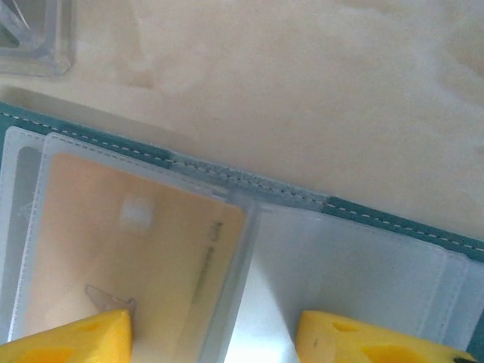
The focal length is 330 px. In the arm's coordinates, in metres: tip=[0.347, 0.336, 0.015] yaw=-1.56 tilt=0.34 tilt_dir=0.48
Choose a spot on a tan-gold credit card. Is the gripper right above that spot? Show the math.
Tan-gold credit card: at (127, 249)
Spot straight below the gripper: (220, 326)
Offset right in the picture ≈ -0.025 m
Offset up in the picture ≈ 0.023 m
Picture right, in the arm's axes = (cos(yaw), sin(yaw)) = (cos(-1.56), sin(-1.56)) = (0.011, -1.000)
Picture up, in the arm's axes = (-sin(yaw), cos(yaw)) = (1.000, 0.011)
Move = offset right · picture right + offset up · picture up = -0.025 · (0.011, -1.000) + 0.023 · (1.000, 0.011) = (0.023, 0.025) m
New position = tip + move = (0.347, 0.336) + (0.023, 0.025) = (0.370, 0.361) m
Length of the move = √(0.023² + 0.025²) = 0.034 m
Lined up (within 0.02 m)? 0.034 ≥ 0.02, so no
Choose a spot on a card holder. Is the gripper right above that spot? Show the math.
Card holder: at (402, 223)
Spot straight below the gripper: (220, 326)
Offset right in the picture ≈ 0.047 m
Offset up in the picture ≈ 0.030 m
Picture right, in the arm's axes = (cos(yaw), sin(yaw)) = (cos(-1.56), sin(-1.56)) = (0.011, -1.000)
Picture up, in the arm's axes = (-sin(yaw), cos(yaw)) = (1.000, 0.011)
Move = offset right · picture right + offset up · picture up = 0.047 · (0.011, -1.000) + 0.030 · (1.000, 0.011) = (0.031, -0.047) m
New position = tip + move = (0.347, 0.336) + (0.031, -0.047) = (0.378, 0.289) m
Length of the move = √(0.031² + (-0.047)²) = 0.056 m
Lined up (within 0.02 m)? 0.056 ≥ 0.02, so no
